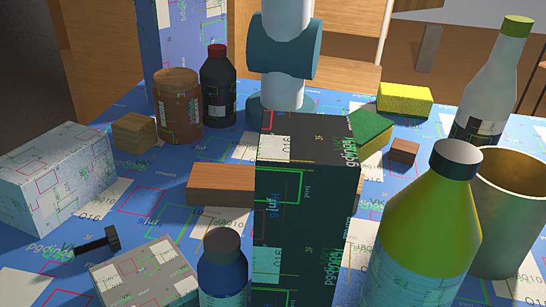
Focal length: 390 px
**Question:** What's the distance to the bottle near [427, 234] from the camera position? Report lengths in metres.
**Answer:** about 0.261 m

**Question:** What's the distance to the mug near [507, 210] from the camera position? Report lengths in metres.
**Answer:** about 0.376 m

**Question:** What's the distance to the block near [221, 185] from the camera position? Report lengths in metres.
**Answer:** about 0.491 m

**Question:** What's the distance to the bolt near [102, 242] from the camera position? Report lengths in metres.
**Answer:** about 0.420 m

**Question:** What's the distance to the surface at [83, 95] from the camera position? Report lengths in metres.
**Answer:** about 1.814 m

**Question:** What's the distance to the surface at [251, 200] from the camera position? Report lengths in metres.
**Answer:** about 0.493 m

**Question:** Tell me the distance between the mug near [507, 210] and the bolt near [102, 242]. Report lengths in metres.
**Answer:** about 0.409 m

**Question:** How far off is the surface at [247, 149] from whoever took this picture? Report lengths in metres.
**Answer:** about 0.613 m

